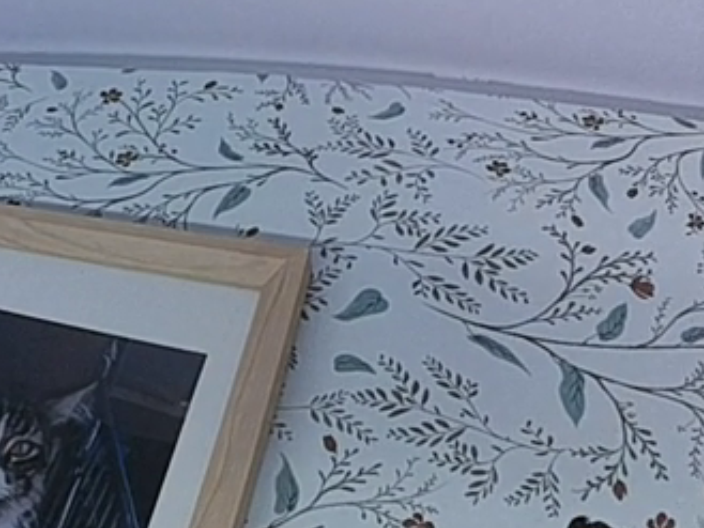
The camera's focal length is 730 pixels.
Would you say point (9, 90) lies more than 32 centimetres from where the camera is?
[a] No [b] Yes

[b] Yes

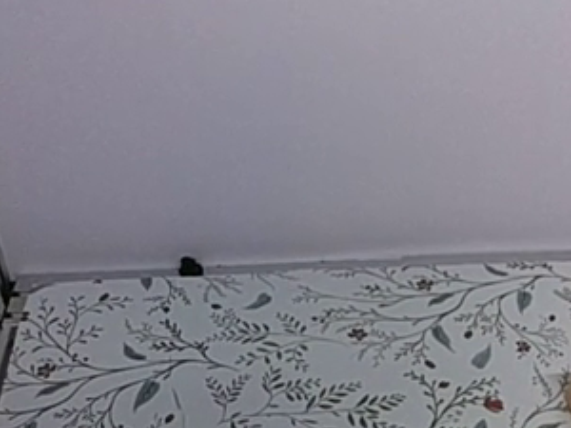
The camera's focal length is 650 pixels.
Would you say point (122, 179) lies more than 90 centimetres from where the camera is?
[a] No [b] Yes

[a] No

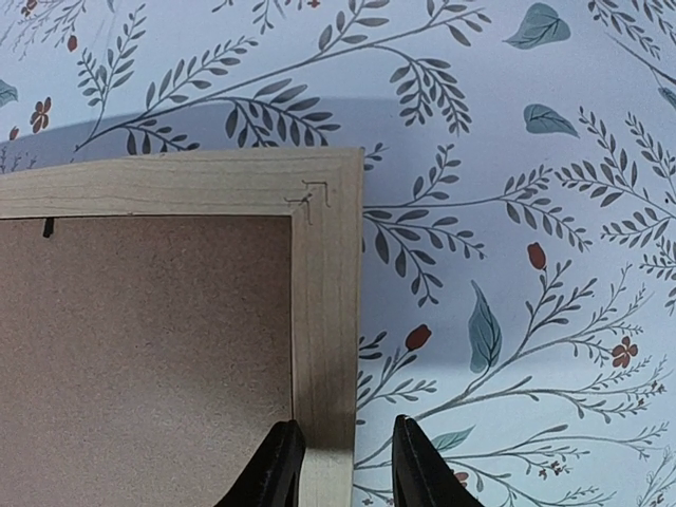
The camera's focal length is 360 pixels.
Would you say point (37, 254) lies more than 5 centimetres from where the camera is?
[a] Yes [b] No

[a] Yes

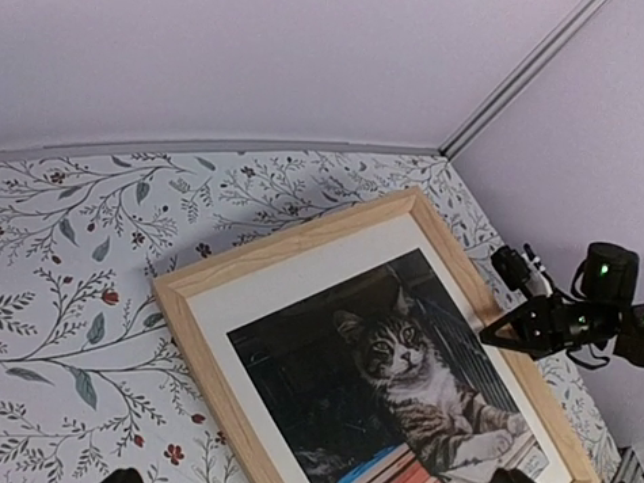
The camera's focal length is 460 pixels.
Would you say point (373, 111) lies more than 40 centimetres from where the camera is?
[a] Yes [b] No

[a] Yes

